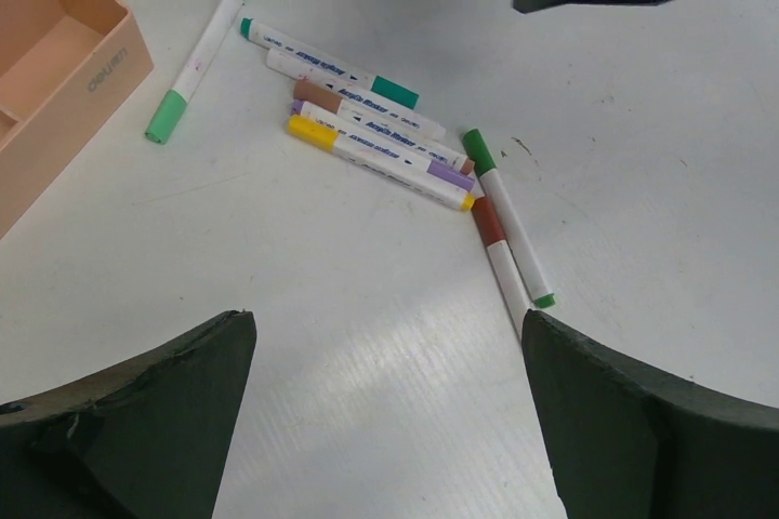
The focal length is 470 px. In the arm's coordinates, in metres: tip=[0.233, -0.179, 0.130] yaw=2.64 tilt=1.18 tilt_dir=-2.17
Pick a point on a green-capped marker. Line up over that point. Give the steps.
Green-capped marker: at (474, 143)
Where the gripper would land: (342, 357)
Gap right in the image ≈ 0.080 m
Gap up in the image ≈ 0.137 m
Image right, in the arm's axes = (cos(yaw), sin(yaw)) = (cos(2.64), sin(2.64)) = (-0.877, 0.481)
Image up, in the arm's axes = (-sin(yaw), cos(yaw)) = (-0.481, -0.877)
Move = gap right · image right + gap up · image up = 0.080 · (-0.877, 0.481) + 0.137 · (-0.481, -0.877) = (-0.136, -0.082) m
Goal = tip + move = (0.233, -0.179) + (-0.136, -0.082) = (0.097, -0.261) m
Length of the move = √((-0.136)² + (-0.082)²) = 0.159 m
Lined up before the move (within 0.02 m)? 0.159 ≥ 0.02, so no
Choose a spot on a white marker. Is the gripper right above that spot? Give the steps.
White marker: at (284, 64)
Where the gripper would land: (342, 357)
Gap right in the image ≈ -0.044 m
Gap up in the image ≈ 0.180 m
Image right, in the arm's axes = (cos(yaw), sin(yaw)) = (cos(2.64), sin(2.64)) = (-0.877, 0.481)
Image up, in the arm's axes = (-sin(yaw), cos(yaw)) = (-0.481, -0.877)
Move = gap right · image right + gap up · image up = -0.044 · (-0.877, 0.481) + 0.180 · (-0.481, -0.877) = (-0.048, -0.179) m
Goal = tip + move = (0.233, -0.179) + (-0.048, -0.179) = (0.185, -0.358) m
Length of the move = √((-0.048)² + (-0.179)²) = 0.185 m
Lined up (within 0.02 m)? 0.185 ≥ 0.02, so no
